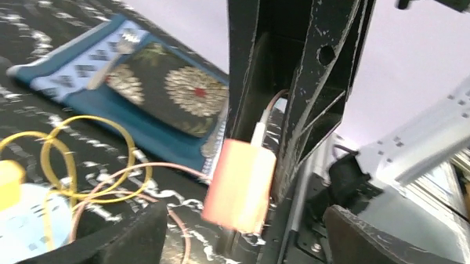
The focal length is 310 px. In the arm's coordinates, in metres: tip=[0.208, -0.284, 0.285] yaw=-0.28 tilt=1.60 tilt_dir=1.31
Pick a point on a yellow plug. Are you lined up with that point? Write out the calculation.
Yellow plug: at (11, 170)
Where the gripper would land, going straight down: (247, 213)
Error right in the picture ~ -0.165 m
Error up in the picture ~ 0.115 m
Picture right, in the arm's axes = (cos(yaw), sin(yaw)) = (cos(-0.28), sin(-0.28)) = (0.961, -0.276)
Picture up, in the arm's axes = (-sin(yaw), cos(yaw)) = (0.276, 0.961)
Move = error right * picture right + error up * picture up = -0.165 * (0.961, -0.276) + 0.115 * (0.276, 0.961) = (-0.127, 0.156) m
Target = tip + move = (0.208, -0.284) + (-0.127, 0.156) = (0.081, -0.128) m
Distance to move = sqrt((-0.127)**2 + 0.156**2) = 0.201 m
Lined up (within 0.02 m)? 0.201 >= 0.02, so no
